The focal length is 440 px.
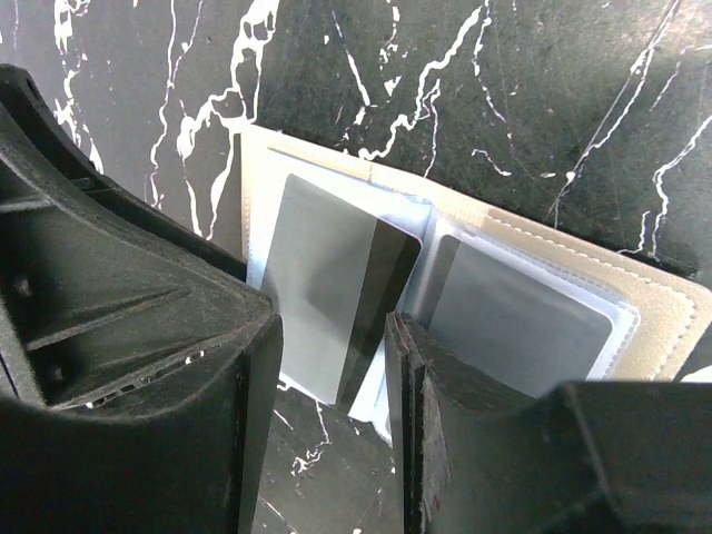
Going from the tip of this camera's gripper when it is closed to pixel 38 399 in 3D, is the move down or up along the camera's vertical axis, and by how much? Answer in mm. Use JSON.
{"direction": "down", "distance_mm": 22}

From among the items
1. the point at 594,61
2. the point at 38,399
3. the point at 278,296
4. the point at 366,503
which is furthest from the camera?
the point at 366,503

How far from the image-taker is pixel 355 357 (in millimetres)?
163

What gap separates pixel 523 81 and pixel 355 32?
57mm

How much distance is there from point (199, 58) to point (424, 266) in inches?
5.11

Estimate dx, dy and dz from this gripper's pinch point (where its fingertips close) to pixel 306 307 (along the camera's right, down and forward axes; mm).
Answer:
(-11, -3, 17)

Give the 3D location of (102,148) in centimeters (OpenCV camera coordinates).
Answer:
(-14.2, -6.9, 24.3)

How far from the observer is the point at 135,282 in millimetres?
142

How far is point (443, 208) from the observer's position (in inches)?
5.48

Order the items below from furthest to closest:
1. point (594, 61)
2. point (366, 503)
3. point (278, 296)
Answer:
point (366, 503), point (278, 296), point (594, 61)

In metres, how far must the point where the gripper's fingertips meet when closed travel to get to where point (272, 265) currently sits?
0.037

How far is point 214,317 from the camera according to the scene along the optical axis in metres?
0.159

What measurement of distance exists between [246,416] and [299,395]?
0.112m

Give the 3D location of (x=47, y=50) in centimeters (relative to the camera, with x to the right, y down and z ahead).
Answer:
(-17.5, -12.4, 24.4)

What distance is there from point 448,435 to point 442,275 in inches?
2.93

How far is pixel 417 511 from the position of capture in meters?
0.099

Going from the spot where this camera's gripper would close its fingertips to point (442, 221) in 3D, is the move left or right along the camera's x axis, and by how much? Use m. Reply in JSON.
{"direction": "right", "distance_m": 0.035}

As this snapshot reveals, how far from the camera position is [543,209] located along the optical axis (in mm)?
125

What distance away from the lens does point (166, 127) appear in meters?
0.206

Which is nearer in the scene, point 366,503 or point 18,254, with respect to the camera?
point 18,254

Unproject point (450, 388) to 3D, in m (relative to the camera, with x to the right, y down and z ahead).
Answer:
(0.017, 0.022, 0.080)

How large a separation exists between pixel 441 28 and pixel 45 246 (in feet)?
0.432

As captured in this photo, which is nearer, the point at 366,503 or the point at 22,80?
the point at 22,80

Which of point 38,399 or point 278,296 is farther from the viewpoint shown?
point 278,296

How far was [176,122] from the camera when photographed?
20.2 cm

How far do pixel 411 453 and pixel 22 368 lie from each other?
0.112 meters

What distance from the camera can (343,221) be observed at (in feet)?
0.481
